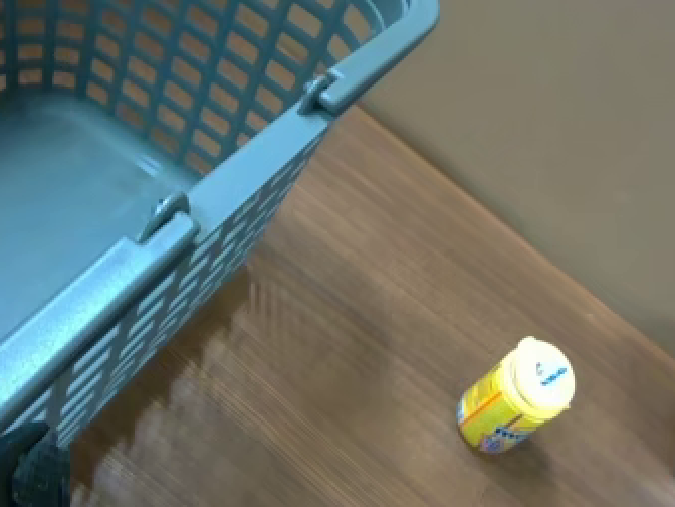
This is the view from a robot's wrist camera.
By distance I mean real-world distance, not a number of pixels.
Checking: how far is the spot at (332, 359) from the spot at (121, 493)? Roughly 18 cm in a straight line.
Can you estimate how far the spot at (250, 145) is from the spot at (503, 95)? Just about 48 cm.
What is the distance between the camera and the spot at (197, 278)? About 36 cm.
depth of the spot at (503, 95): Its depth is about 66 cm.
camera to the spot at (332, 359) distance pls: Close to 53 cm.
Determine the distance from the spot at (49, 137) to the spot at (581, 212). Best guess: 51 cm.
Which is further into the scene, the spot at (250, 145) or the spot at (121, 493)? Probably the spot at (121, 493).
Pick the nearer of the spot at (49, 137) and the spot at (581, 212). I'd say the spot at (49, 137).
